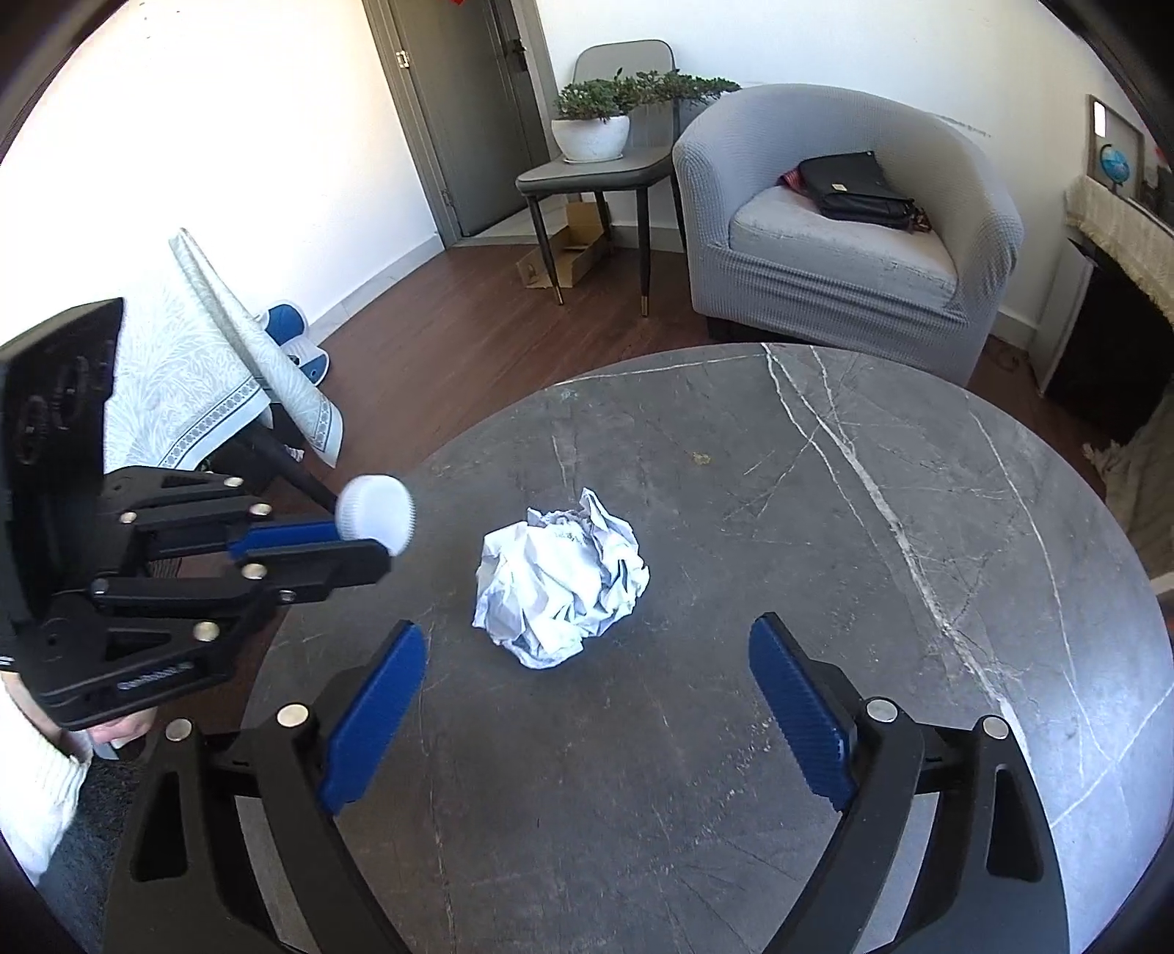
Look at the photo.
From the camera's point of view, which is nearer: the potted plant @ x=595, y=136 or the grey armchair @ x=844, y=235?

The grey armchair is closer.

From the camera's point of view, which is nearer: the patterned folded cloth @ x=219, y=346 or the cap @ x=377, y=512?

The cap is closer.

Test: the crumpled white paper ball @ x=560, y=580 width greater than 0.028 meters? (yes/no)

yes

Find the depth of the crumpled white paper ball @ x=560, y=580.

Around 13.5 centimeters.

